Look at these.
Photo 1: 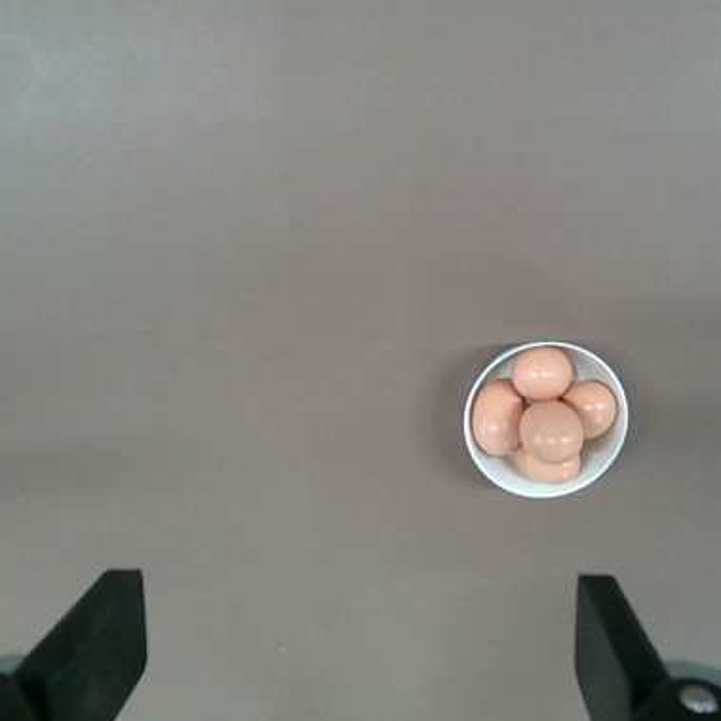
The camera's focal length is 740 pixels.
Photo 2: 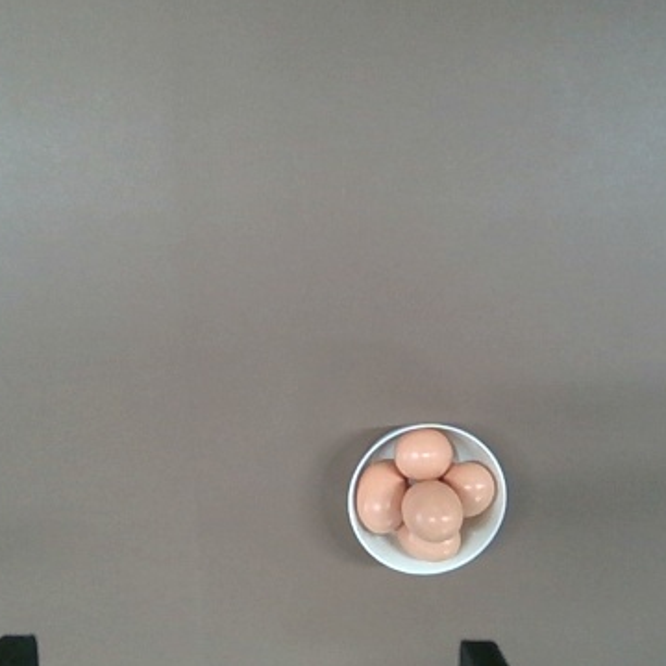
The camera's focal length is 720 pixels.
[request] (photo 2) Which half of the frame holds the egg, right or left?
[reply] Right
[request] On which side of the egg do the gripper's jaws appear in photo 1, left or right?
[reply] Left
